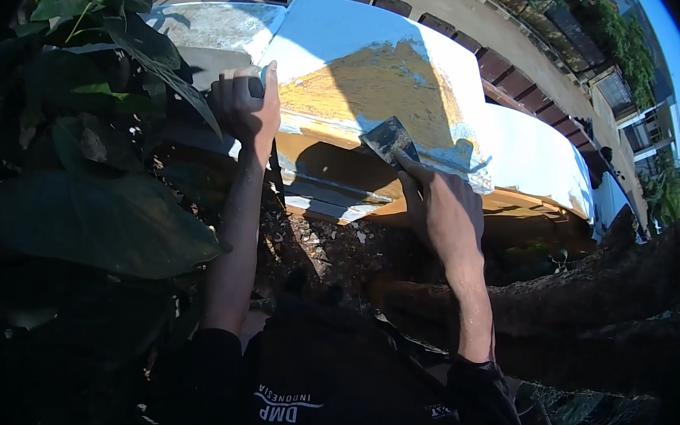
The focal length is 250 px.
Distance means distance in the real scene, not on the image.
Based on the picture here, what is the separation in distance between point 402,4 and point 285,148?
0.52 meters

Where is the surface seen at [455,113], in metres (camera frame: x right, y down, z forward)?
(0.191, -0.163, 0.353)

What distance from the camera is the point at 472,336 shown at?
10.43 inches

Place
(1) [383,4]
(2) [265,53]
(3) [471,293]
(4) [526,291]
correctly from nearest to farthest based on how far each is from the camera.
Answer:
(3) [471,293], (4) [526,291], (2) [265,53], (1) [383,4]

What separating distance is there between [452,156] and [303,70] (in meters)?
0.28

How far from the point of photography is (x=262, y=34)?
0.35m

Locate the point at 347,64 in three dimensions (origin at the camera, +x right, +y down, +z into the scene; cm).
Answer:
(1.1, -21.9, 31.6)

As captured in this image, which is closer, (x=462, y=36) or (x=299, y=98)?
(x=299, y=98)

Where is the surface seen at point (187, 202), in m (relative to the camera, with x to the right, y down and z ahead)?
(-0.200, -0.012, 0.280)

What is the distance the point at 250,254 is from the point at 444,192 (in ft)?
0.89

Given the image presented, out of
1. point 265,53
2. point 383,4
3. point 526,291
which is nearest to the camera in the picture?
point 526,291

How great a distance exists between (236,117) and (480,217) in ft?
1.10

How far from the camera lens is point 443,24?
50.1cm

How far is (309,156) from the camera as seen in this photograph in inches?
23.45

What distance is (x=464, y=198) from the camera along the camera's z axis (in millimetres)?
251

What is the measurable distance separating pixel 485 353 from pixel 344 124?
15.93 inches

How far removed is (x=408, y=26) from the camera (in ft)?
0.98

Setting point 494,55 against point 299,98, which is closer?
point 299,98

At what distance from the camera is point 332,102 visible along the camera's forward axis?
1.112ft

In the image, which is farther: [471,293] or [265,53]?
[265,53]

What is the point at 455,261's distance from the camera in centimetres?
23.7

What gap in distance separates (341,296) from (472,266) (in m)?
1.26

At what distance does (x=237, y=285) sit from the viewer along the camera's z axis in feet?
1.00
